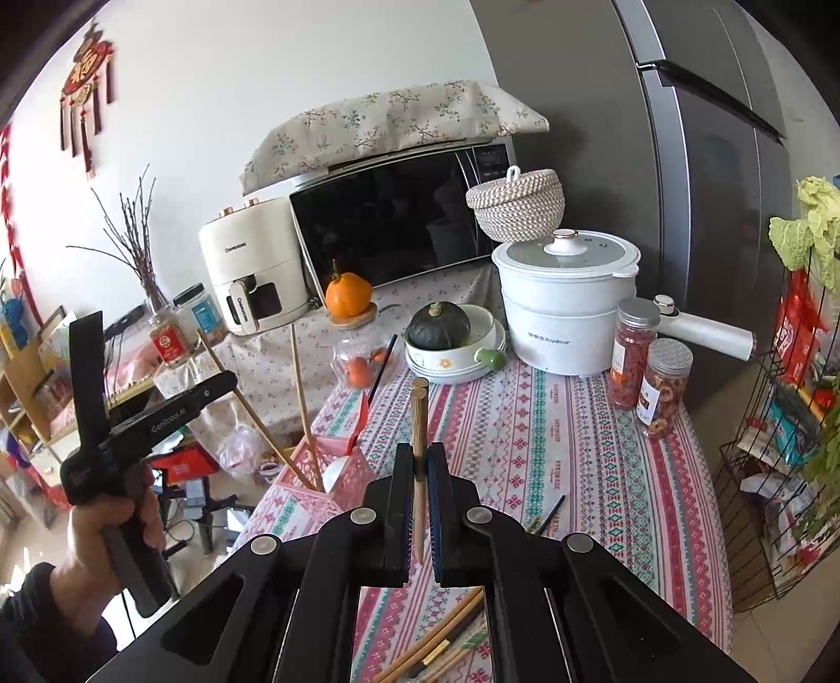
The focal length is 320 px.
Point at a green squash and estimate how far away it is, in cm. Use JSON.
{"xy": [447, 337], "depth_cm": 49.2}
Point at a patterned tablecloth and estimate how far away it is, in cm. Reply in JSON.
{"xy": [525, 447], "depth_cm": 39.0}
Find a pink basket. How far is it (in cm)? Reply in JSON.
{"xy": [336, 473], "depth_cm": 25.2}
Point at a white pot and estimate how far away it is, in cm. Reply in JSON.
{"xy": [567, 300], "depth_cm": 38.3}
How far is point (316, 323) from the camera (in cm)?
69.6
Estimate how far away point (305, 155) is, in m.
0.447
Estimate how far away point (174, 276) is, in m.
0.747
